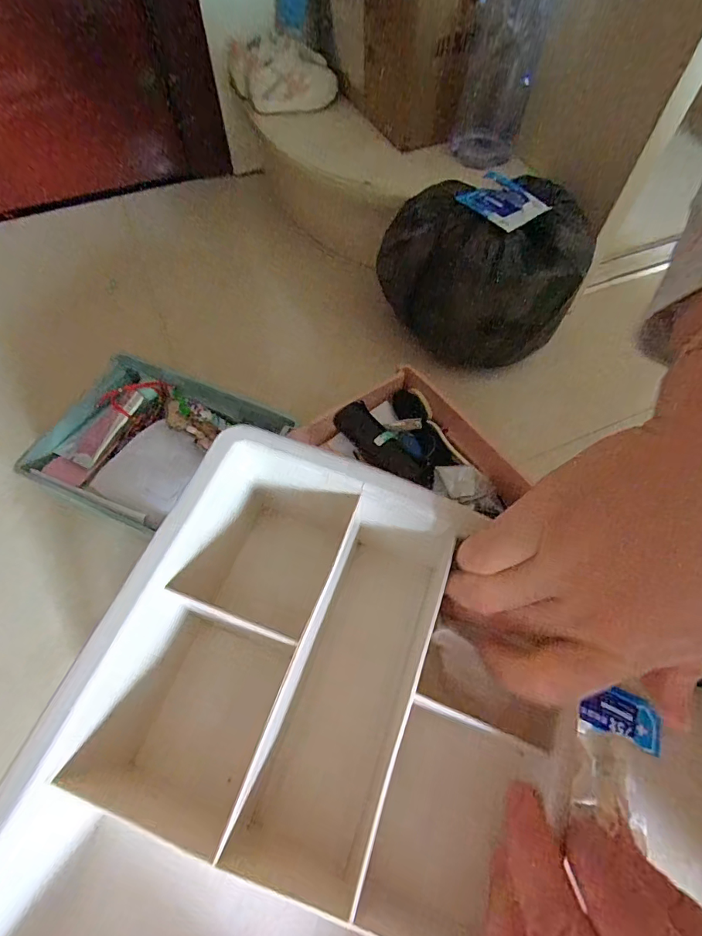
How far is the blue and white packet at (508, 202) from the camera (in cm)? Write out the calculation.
Endpoints: (455, 195), (549, 210)
Actual size ~ 10.8 cm
Apparent size = sqrt((549 - 455)**2 + (210 - 195)**2) = 95 px
Focal length ~ 450 px
Distance from the camera = focal length * actual size / apparent size = 450 * 10.8 / 95 = 51.2 cm
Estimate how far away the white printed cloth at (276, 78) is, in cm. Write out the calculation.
Endpoints: (229, 77), (337, 77)
Actual size ~ 16.8 cm
Apparent size = 337 - 229 = 108 px
Distance from the camera = focal length * actual size / apparent size = 450 * 16.8 / 108 = 70.0 cm
